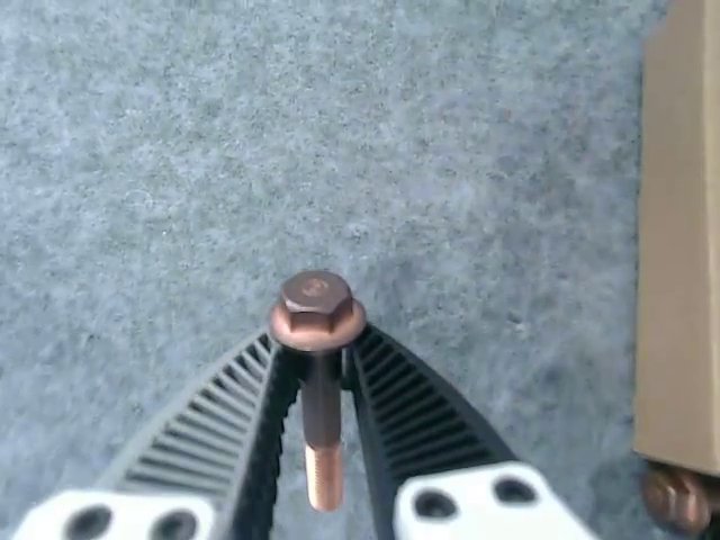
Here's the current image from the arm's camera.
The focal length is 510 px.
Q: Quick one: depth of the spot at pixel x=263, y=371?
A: Estimated at 10.0cm.
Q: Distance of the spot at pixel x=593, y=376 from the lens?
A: About 15.9cm.
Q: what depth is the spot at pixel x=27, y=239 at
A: It's roughly 17.3cm from the lens.
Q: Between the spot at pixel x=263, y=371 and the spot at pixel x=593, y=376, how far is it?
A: Estimated: 11.0cm.
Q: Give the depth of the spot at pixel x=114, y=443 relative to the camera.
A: The depth is 15.7cm.
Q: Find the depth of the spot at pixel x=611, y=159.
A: Close to 17.7cm.
